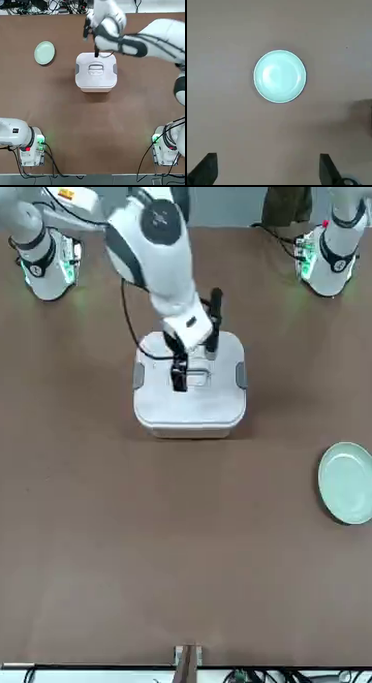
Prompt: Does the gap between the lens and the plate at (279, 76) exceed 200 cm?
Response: No

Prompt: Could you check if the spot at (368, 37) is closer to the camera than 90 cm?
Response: Yes

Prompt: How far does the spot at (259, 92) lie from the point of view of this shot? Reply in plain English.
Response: Maybe 67.0 cm.

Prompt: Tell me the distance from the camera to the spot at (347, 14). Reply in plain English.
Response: 69.0 cm, roughly.

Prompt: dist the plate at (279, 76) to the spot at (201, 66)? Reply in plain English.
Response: Best guess: 30.7 cm.

